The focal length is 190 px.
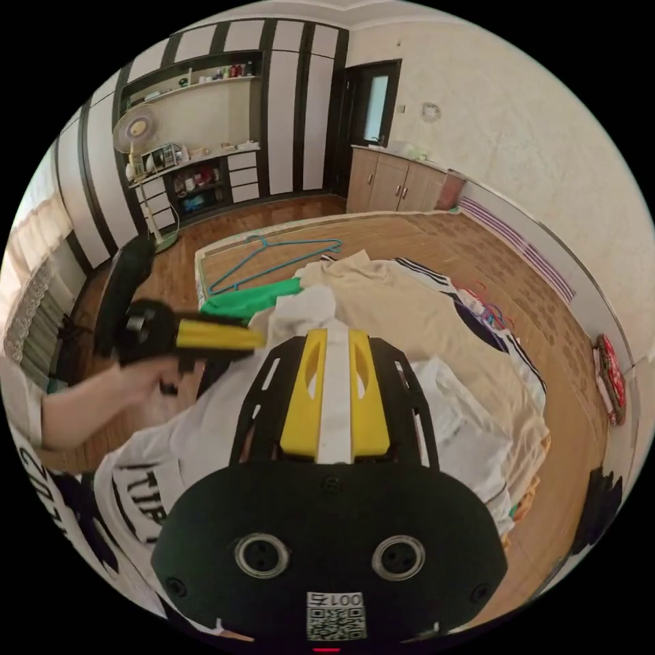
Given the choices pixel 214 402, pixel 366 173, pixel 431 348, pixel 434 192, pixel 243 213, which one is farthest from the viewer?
pixel 243 213

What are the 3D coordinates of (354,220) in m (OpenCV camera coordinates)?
(0.126, -0.567, 0.875)

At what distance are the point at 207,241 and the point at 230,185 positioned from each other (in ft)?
3.014

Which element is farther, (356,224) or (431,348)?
(356,224)

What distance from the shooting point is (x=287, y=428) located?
6.3 centimetres

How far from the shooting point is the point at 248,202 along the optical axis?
7.089ft

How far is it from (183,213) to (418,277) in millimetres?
2929

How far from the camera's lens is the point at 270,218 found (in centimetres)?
200.4

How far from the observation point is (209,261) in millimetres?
591

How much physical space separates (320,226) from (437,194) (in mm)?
1218

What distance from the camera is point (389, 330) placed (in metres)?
0.403

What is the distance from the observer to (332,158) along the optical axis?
7.062ft

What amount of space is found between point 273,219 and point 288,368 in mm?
2420

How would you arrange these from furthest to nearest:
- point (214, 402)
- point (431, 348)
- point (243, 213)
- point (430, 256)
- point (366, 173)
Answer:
point (243, 213) > point (366, 173) > point (430, 256) > point (431, 348) > point (214, 402)

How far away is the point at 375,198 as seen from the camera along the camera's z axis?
171.6 cm

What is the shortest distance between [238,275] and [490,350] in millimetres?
770

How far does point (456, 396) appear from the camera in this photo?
32.4cm

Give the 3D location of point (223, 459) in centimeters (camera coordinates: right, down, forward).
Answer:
(-17.8, 21.4, 24.9)

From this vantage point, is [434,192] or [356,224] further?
[434,192]

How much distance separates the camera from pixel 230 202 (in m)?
2.043

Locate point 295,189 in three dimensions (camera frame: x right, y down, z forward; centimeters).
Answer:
(-51.0, -209.3, 234.3)

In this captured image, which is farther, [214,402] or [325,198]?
[325,198]

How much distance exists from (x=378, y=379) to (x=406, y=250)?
0.842 metres
